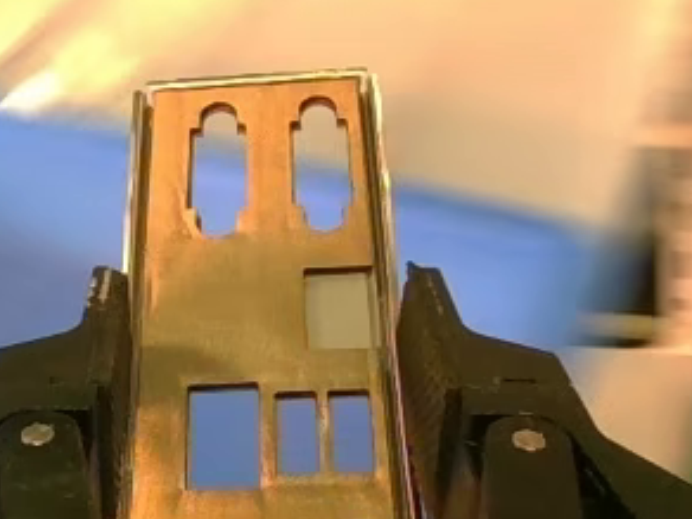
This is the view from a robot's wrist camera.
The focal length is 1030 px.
What is the distance between the camera and the spot at pixel (x=129, y=498)?
A) 0.222 metres
B) 0.344 metres
C) 0.144 metres
D) 0.532 metres
Answer: C)
which is deeper the spot at pixel (x=460, y=363) or the spot at pixel (x=48, y=489)
A) the spot at pixel (x=48, y=489)
B) the spot at pixel (x=460, y=363)
Answer: B)
From where this photo was taken, how far away is the spot at pixel (x=295, y=164)?
A) 0.333 metres
B) 0.183 metres
Answer: B)
Check which of the spot at pixel (x=46, y=463) and the spot at pixel (x=318, y=385) is farther from the camera.
A) the spot at pixel (x=318, y=385)
B) the spot at pixel (x=46, y=463)
Answer: A)
What distance is the spot at pixel (x=17, y=423) from the camera at?
A) 0.116 metres
B) 0.052 metres
C) 0.078 metres
Answer: A)
how far apart the spot at pixel (x=295, y=164) and the spot at pixel (x=129, y=498)
A) 0.098 metres
B) 0.068 metres
C) 0.047 metres
Answer: B)
